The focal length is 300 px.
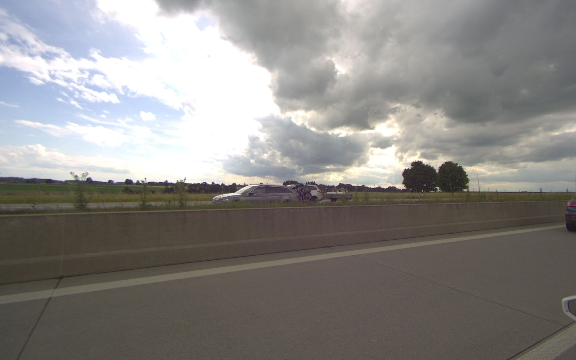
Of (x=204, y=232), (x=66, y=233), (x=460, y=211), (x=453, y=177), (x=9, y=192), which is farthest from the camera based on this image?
(x=453, y=177)

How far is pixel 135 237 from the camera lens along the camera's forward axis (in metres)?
4.99

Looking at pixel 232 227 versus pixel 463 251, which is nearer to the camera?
pixel 232 227

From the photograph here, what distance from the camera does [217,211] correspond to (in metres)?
5.81

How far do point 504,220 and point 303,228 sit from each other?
9196 mm

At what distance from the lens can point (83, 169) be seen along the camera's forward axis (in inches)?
243

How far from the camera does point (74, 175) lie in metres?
6.10

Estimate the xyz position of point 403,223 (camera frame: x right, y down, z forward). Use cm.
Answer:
(327, 115, 849)

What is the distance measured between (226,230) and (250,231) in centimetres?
52

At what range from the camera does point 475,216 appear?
34.1 feet

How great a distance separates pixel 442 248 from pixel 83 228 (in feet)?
23.2

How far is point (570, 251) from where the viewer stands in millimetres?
6805

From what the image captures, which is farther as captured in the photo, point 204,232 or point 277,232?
point 277,232

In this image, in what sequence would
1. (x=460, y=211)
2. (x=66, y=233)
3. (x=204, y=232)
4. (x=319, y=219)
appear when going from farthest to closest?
1. (x=460, y=211)
2. (x=319, y=219)
3. (x=204, y=232)
4. (x=66, y=233)

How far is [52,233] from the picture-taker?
4467 mm

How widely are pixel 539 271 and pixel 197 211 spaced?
6192 mm

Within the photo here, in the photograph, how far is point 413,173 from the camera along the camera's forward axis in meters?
56.5

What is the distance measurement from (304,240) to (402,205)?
3.50 m

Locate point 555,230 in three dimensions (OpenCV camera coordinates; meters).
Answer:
(8.88, 1.55, 9.89)

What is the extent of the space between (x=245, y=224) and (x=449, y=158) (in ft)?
226

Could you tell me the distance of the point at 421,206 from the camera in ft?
29.5

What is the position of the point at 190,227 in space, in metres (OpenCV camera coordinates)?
(-1.84, 0.81, 5.49)

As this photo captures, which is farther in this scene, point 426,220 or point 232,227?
point 426,220
